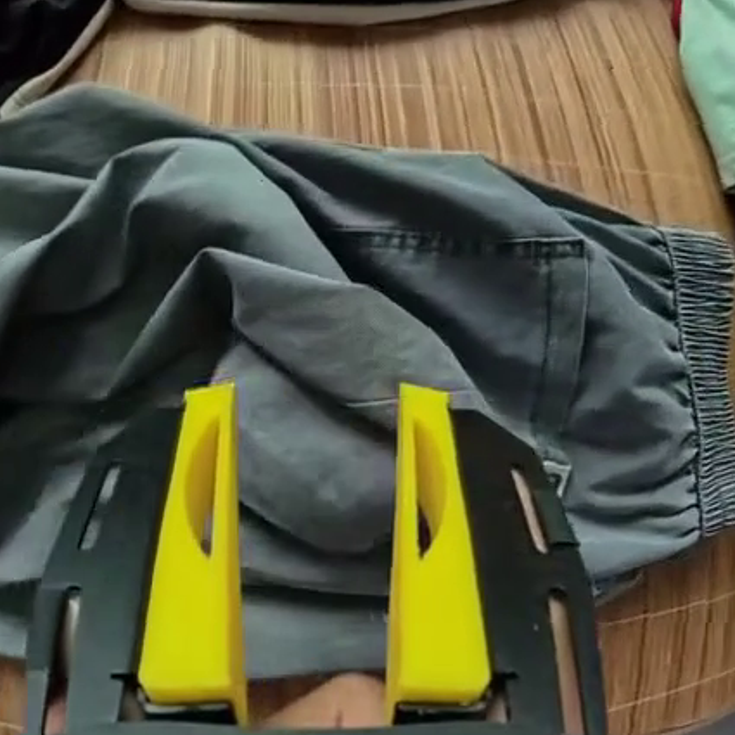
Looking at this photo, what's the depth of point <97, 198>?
Roughly 253 mm.
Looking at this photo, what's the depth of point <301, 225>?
Roughly 260 mm.
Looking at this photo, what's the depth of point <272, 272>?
Roughly 241 mm.
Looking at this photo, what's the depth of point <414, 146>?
Roughly 340 mm.
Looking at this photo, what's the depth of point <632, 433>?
Roughly 275 mm.
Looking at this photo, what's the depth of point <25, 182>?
Roughly 262 mm.
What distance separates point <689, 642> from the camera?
Roughly 314 mm.
